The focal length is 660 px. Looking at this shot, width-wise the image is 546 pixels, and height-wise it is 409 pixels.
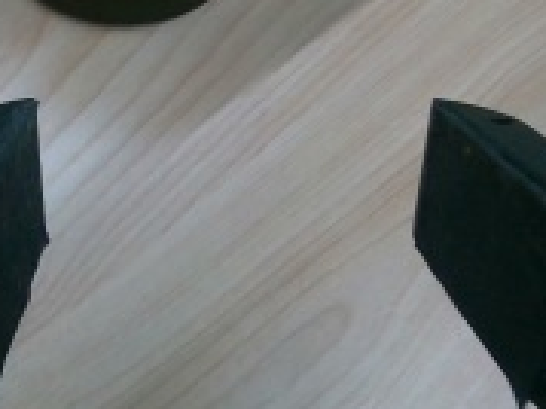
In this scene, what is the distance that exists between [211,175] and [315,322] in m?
0.049

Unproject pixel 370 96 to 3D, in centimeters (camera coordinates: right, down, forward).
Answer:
(3.0, -3.4, 21.0)

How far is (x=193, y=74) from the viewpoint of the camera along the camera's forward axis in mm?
201

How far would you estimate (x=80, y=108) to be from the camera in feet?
0.619

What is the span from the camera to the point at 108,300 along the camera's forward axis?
0.170m

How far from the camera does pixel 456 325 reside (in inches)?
7.33

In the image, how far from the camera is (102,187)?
7.13 inches

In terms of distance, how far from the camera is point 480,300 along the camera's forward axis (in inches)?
3.77

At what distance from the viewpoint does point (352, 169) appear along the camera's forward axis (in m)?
0.198

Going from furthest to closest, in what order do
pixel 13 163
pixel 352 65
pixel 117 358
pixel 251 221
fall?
pixel 352 65 → pixel 251 221 → pixel 117 358 → pixel 13 163

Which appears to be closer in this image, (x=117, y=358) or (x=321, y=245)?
(x=117, y=358)

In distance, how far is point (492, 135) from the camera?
9.6 centimetres

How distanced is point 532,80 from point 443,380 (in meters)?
0.104

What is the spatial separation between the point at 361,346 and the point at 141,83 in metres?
0.097

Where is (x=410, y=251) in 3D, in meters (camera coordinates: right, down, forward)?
(0.037, 0.013, 0.192)

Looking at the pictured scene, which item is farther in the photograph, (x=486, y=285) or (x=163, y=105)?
(x=163, y=105)

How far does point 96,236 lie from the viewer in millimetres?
176

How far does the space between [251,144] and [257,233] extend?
0.027 meters

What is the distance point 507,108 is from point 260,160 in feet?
0.273

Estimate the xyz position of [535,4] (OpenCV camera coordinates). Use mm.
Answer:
(90, -70, 239)

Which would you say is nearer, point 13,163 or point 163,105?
point 13,163

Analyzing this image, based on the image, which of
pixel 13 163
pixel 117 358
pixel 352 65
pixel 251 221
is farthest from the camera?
pixel 352 65
